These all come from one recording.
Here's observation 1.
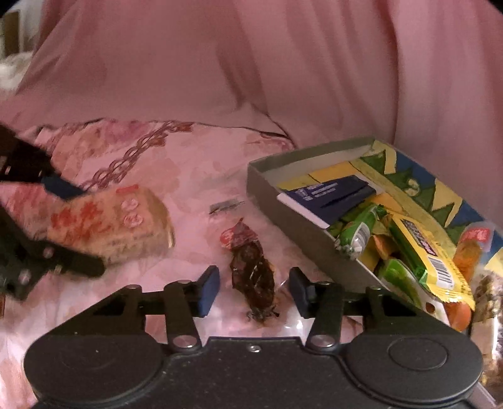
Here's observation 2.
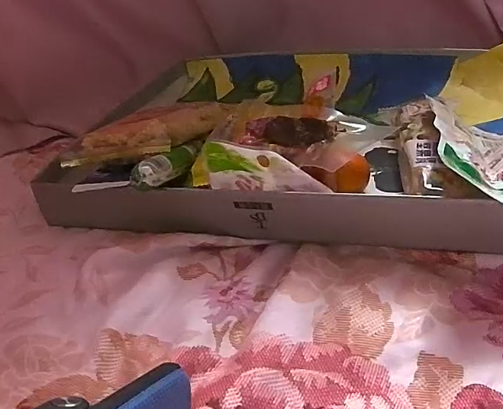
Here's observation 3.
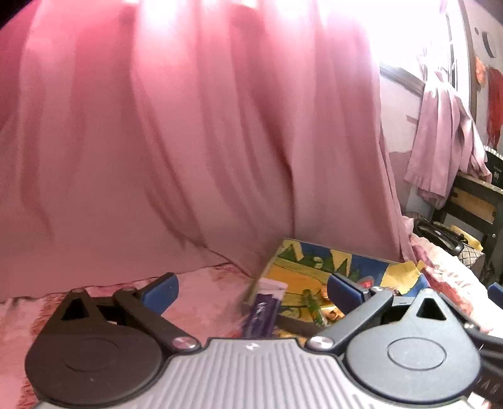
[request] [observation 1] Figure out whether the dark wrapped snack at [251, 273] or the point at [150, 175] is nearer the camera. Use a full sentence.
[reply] Depth-wise, of the point at [150, 175] and the dark wrapped snack at [251, 273], the nearer is the dark wrapped snack at [251, 273].
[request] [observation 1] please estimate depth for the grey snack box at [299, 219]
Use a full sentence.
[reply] Seen from the camera, the grey snack box at [299, 219] lies at a depth of 170mm.
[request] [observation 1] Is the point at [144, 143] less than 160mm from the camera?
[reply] No
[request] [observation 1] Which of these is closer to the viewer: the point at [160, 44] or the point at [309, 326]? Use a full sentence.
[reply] Looking at the point at [160, 44] and the point at [309, 326], what sits nearer the lens is the point at [309, 326].
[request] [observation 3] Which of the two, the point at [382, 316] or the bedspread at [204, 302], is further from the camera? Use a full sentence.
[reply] Out of the point at [382, 316] and the bedspread at [204, 302], the one further from the camera is the bedspread at [204, 302].
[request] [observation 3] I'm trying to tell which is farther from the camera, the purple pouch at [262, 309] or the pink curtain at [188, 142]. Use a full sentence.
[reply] Of the pair the purple pouch at [262, 309] and the pink curtain at [188, 142], the one farther out is the pink curtain.
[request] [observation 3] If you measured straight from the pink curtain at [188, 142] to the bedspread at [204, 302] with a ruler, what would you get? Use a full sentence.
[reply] The bedspread at [204, 302] lies at a distance from the pink curtain at [188, 142] of about 279mm.
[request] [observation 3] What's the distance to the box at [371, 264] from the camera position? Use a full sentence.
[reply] Seen from the camera, the box at [371, 264] lies at a depth of 492mm.
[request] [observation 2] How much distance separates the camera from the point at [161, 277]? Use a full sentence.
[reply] The picture puts the point at [161, 277] at a depth of 331mm.
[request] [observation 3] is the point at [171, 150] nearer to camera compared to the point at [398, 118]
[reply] Yes
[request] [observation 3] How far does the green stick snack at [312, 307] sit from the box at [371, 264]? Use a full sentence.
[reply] Measured in 3D, the distance from the box at [371, 264] to the green stick snack at [312, 307] is 243mm.
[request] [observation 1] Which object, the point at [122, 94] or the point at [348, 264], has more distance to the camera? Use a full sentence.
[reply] Of the point at [122, 94] and the point at [348, 264], the one sitting further away is the point at [122, 94].
